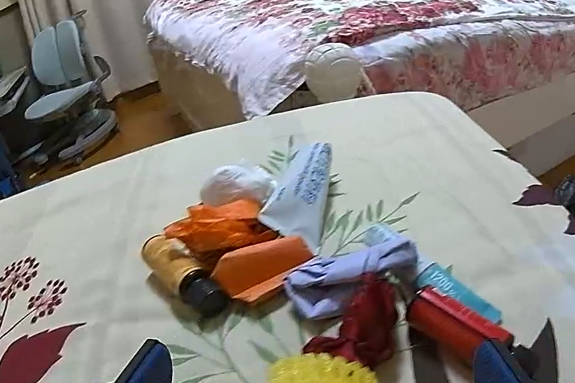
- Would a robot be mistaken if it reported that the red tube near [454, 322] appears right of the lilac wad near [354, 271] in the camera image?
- no
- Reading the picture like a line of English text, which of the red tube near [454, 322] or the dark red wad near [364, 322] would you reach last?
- the red tube
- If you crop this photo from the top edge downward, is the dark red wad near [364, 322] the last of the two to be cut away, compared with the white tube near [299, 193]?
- yes
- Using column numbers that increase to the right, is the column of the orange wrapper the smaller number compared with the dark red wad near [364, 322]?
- yes
